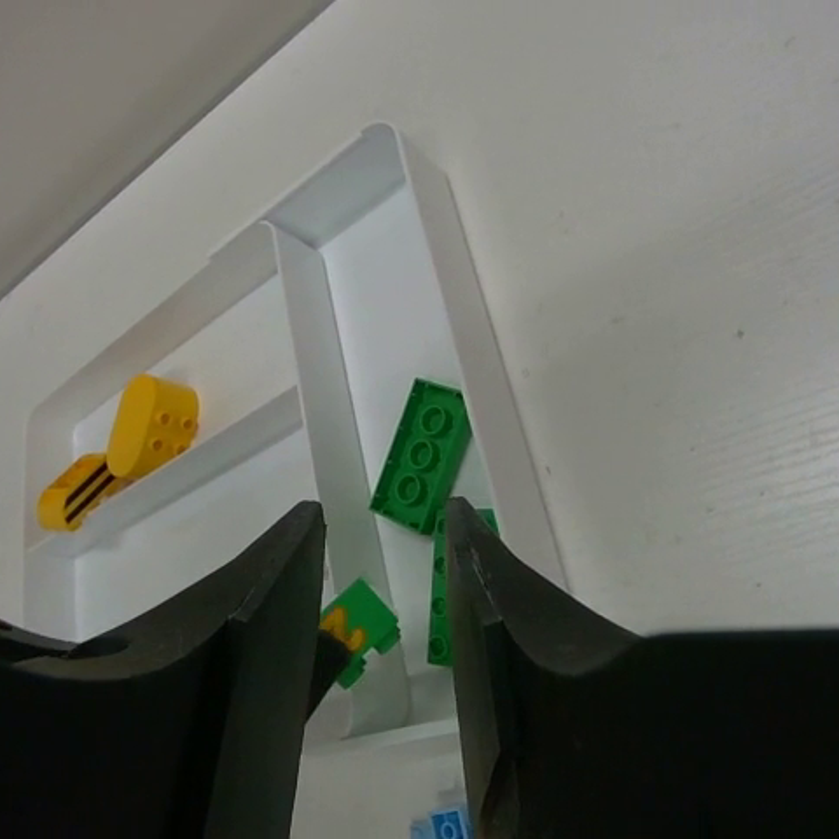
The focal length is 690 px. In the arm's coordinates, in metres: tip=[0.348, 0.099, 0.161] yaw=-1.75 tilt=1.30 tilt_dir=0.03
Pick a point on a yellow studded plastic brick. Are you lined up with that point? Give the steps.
Yellow studded plastic brick: pixel (156, 415)
Going straight down, the gripper lands at: (621, 579)
Error right in the image ≈ -0.247 m
Error up in the image ≈ 0.110 m
Image right, in the arm's axes = (cos(yaw), sin(yaw)) = (cos(-1.75), sin(-1.75)) = (-0.178, -0.984)
Image up, in the arm's axes = (-sin(yaw), cos(yaw)) = (0.984, -0.178)
Move = error right * image right + error up * image up = -0.247 * (-0.178, -0.984) + 0.110 * (0.984, -0.178) = (0.152, 0.223) m
Target = tip + move = (0.348, 0.099) + (0.152, 0.223) = (0.500, 0.322) m
Length of the move = sqrt(0.152^2 + 0.223^2) = 0.270 m
Lined up (within 0.02 m)? 0.270 >= 0.02, so no
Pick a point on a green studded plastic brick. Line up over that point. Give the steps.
Green studded plastic brick: pixel (432, 432)
Going straight down, the gripper lands at: (621, 579)
Error right in the image ≈ -0.069 m
Error up in the image ≈ 0.067 m
Image right, in the arm's axes = (cos(yaw), sin(yaw)) = (cos(-1.75), sin(-1.75)) = (-0.178, -0.984)
Image up, in the arm's axes = (-sin(yaw), cos(yaw)) = (0.984, -0.178)
Move = error right * image right + error up * image up = -0.069 * (-0.178, -0.984) + 0.067 * (0.984, -0.178) = (0.078, 0.056) m
Target = tip + move = (0.348, 0.099) + (0.078, 0.056) = (0.426, 0.155) m
Length of the move = sqrt(0.078^2 + 0.056^2) = 0.096 m
Lined up to begin with (within 0.02 m)? 0.096 >= 0.02, so no
